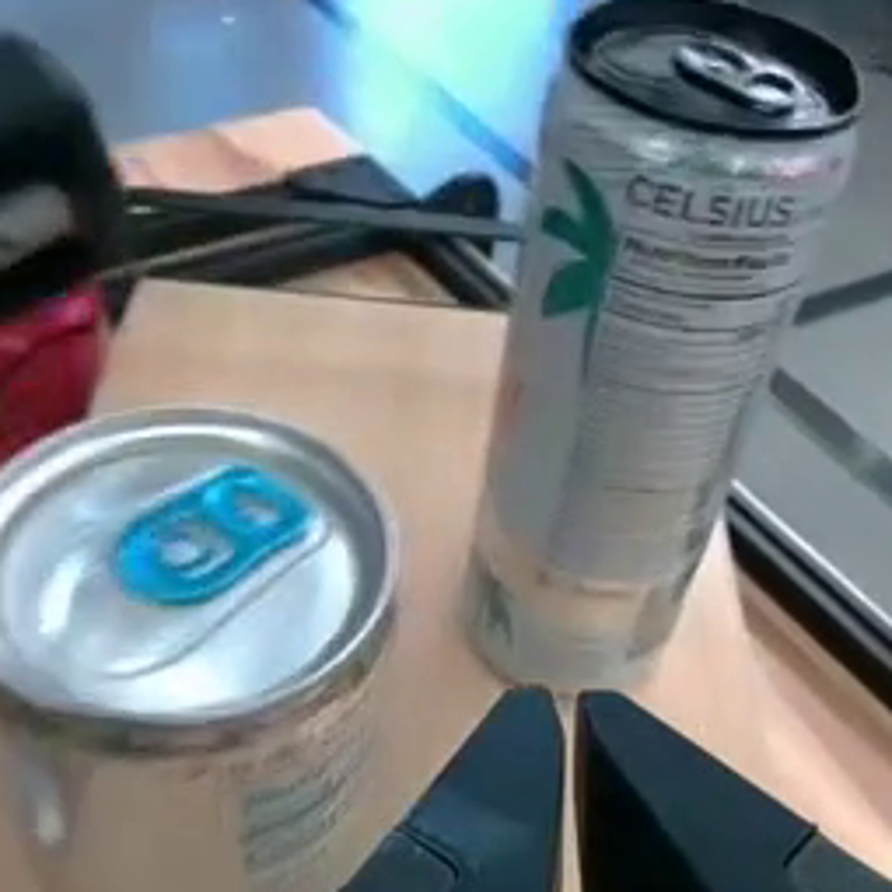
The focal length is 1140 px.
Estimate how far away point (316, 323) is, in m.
0.386
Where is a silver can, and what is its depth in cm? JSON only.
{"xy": [701, 141], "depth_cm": 18.2}
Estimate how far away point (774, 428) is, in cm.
195.4
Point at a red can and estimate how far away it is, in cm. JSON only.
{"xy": [22, 365], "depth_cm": 42.4}
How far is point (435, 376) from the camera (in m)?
0.375
